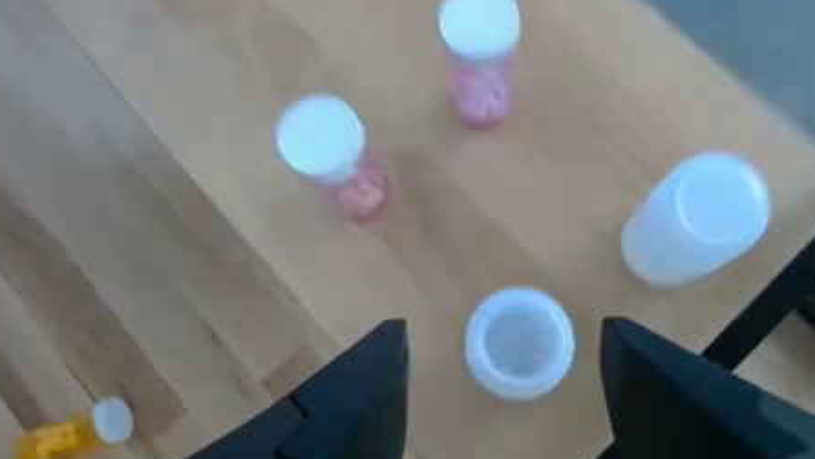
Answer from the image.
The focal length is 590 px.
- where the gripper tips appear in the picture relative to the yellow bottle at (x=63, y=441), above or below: above
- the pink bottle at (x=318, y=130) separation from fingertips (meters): 0.11
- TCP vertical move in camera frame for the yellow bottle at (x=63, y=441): down
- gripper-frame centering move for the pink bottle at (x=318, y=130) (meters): left by 0.05 / up by 0.02
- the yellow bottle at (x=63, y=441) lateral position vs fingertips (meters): left by 0.26
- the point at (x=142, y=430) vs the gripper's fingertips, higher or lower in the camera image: lower
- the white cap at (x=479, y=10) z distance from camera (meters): 0.19
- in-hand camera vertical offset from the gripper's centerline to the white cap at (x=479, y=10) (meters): up by 0.06
